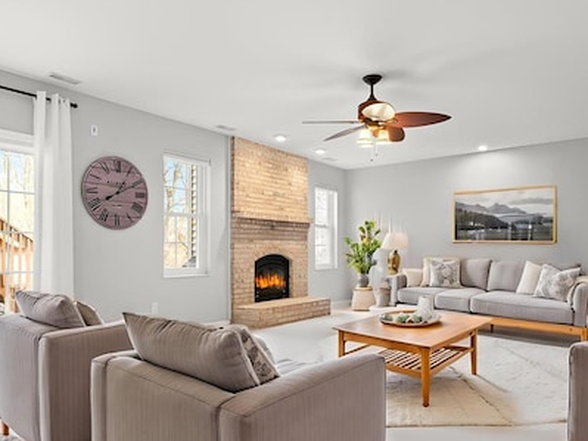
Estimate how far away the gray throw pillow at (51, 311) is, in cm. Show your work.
Endpoints: (17, 306), (81, 314)
True size: about 32.4 cm
Apparent size = sqrt((81 - 17)^2 + (314 - 306)^2) = 64 px
Focal length: about 460 px
Depth = focal length * true size / apparent size = 460 * 32.4 / 64 = 232.9 cm
